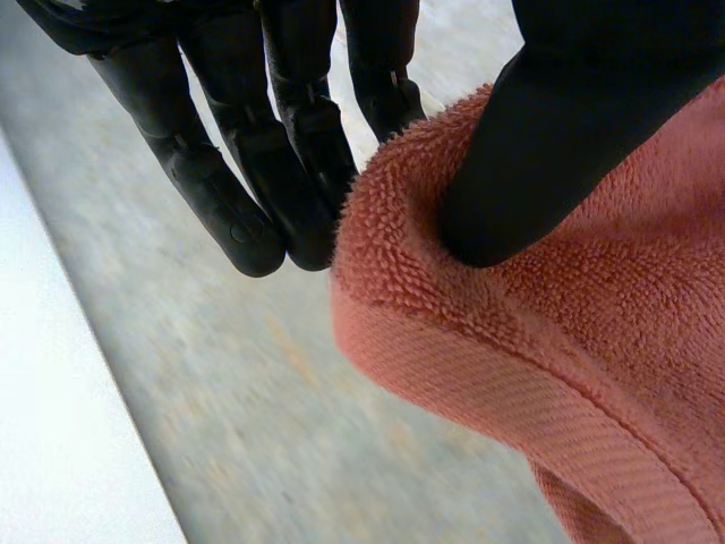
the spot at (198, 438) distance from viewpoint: 549 millimeters
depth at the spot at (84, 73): 840 millimeters
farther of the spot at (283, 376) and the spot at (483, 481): the spot at (283, 376)
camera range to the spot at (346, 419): 504 millimeters
